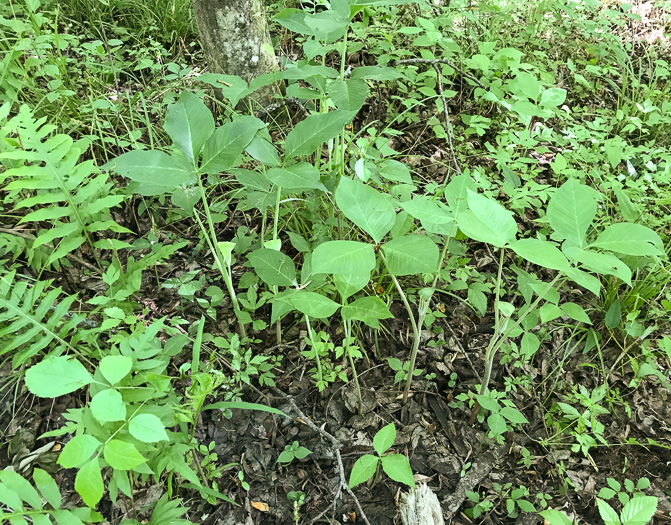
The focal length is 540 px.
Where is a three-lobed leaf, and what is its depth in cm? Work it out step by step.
Position in the image: (189, 125)
Edge pixels: (186, 91), (194, 166)
Apparent size = sqrt((194 - 186)**2 + (166 - 91)**2) = 75 px
Physical size ~ 14.8 cm
Depth = focal length * physical size / apparent size = 540 * 14.8 / 75 = 106.6 cm
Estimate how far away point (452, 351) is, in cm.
139.8
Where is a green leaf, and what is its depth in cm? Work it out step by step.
Position in the image: (154, 171)
Edge pixels: (109, 164), (195, 178)
Apparent size = sqrt((195 - 109)**2 + (178 - 164)**2) = 87 px
Physical size ~ 16.9 cm
Depth = focal length * physical size / apparent size = 540 * 16.9 / 87 = 104.9 cm
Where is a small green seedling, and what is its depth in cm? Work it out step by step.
Position in the image: (387, 461)
Edge pixels: (349, 479), (402, 454)
Apparent size = sqrt((402 - 349)**2 + (479 - 454)**2) = 59 px
Physical size ~ 11.3 cm
Depth = focal length * physical size / apparent size = 540 * 11.3 / 59 = 103.4 cm
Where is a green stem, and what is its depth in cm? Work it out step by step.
Position in the image: (505, 336)
Edge pixels: (480, 394), (558, 274)
Apparent size = sqrt((558 - 480)**2 + (394 - 274)**2) = 143 px
Physical size ~ 30.3 cm
Depth = focal length * physical size / apparent size = 540 * 30.3 / 143 = 114.4 cm
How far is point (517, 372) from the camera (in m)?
1.36
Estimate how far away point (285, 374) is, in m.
1.33
